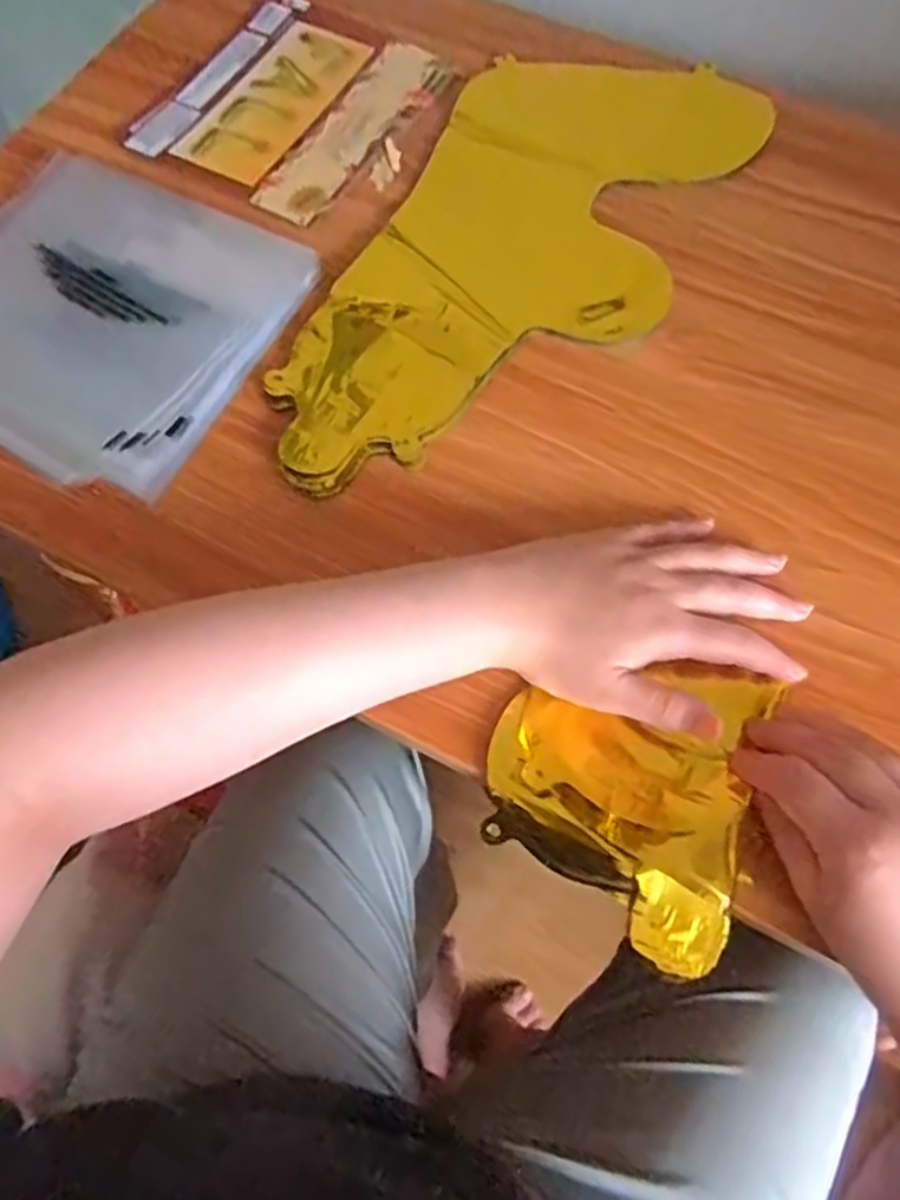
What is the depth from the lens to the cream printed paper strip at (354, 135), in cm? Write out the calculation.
Edges: (439, 56), (290, 222)
True span across the view ≈ 16.0 cm
Apparent span = sqrt((439 - 290)^2 + (222 - 56)^2) = 223 px
Focal length ≈ 780 px
Depth = focal length * true span / apparent span = 780 * 16.0 / 223 = 56.0 cm
